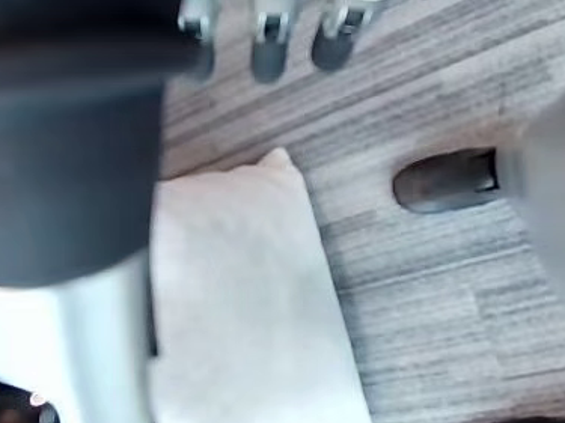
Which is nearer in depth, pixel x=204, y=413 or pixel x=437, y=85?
pixel x=204, y=413

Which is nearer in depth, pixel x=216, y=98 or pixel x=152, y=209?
pixel x=152, y=209

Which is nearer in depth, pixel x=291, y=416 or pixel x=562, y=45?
pixel x=291, y=416

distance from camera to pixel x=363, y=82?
0.597 meters

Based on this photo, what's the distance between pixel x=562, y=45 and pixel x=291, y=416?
0.484 meters

